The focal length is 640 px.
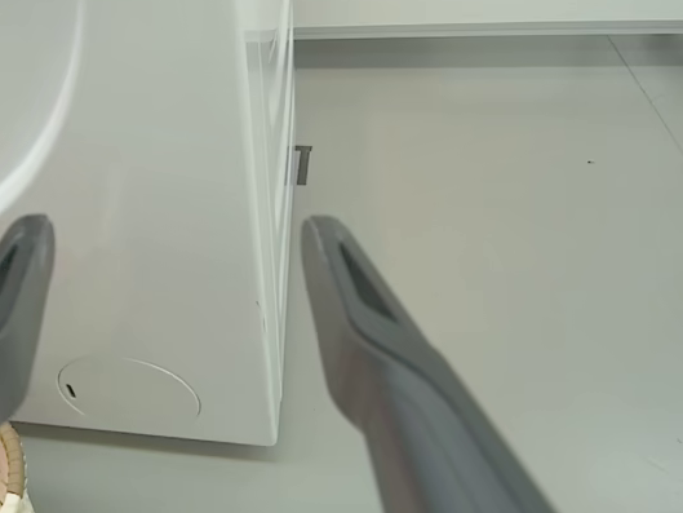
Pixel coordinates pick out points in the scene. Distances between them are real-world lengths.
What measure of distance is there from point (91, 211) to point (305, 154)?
45.7cm

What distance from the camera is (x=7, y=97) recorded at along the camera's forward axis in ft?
0.83

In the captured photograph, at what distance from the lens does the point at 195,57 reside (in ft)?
0.77

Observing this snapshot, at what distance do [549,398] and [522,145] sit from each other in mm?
321

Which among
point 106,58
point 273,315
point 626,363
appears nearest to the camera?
point 106,58

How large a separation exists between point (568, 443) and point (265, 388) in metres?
0.22

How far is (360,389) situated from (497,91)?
2.598 feet

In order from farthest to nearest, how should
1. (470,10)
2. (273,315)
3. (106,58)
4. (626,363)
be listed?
(470,10)
(626,363)
(273,315)
(106,58)

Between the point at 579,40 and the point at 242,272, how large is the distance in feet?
2.48

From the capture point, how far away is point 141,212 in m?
0.29

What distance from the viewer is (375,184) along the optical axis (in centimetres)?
69.4

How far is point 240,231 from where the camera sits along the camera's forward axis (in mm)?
299

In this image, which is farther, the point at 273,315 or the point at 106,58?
the point at 273,315

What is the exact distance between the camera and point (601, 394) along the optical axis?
525mm

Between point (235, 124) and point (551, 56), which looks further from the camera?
point (551, 56)

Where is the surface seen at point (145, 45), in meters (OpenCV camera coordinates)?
(-0.072, -0.080, 0.229)

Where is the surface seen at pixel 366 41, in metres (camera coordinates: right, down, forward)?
(0.031, -0.298, 0.923)

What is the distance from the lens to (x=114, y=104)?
0.806 feet

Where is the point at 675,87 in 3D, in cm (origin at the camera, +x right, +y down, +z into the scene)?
(36.5, -19.3, 84.3)

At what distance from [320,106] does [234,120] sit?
0.56m

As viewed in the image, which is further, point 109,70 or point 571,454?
point 571,454

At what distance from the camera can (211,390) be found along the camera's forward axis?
39.3 centimetres

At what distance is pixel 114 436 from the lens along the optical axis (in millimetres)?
462
